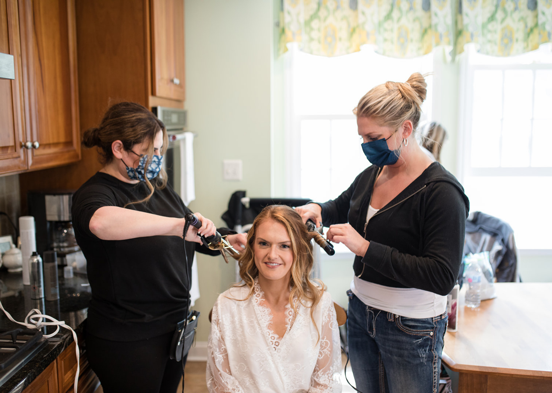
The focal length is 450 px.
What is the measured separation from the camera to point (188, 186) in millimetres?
2703

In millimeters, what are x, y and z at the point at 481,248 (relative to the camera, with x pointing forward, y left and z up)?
(2961, -1348, -342)

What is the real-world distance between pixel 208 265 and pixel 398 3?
2161 millimetres

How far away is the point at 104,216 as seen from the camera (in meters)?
1.29

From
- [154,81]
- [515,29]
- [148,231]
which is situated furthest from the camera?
[515,29]

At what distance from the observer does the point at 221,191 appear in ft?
9.75

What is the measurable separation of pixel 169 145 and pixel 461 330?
1662mm

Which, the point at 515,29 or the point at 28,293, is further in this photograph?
the point at 515,29

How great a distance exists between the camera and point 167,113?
2434 mm

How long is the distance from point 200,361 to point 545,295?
2.12 metres

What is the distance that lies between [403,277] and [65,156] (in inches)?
63.8

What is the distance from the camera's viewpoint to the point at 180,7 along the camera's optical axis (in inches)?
107

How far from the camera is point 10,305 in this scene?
1.67 metres

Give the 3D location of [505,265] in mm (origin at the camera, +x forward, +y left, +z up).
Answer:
(2943, -1494, -450)

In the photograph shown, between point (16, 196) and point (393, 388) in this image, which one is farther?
point (16, 196)

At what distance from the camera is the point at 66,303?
1720 millimetres

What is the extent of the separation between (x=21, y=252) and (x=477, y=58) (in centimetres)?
308

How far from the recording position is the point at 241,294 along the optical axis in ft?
5.21

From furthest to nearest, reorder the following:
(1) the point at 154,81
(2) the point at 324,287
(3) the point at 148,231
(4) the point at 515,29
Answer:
1. (4) the point at 515,29
2. (1) the point at 154,81
3. (2) the point at 324,287
4. (3) the point at 148,231

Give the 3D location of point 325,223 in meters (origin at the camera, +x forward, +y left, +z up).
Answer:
(1.84, -0.20, -0.11)

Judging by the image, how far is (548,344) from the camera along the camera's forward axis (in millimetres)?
1783

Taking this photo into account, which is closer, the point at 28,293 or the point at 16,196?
the point at 28,293

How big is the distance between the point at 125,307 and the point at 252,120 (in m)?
1.69
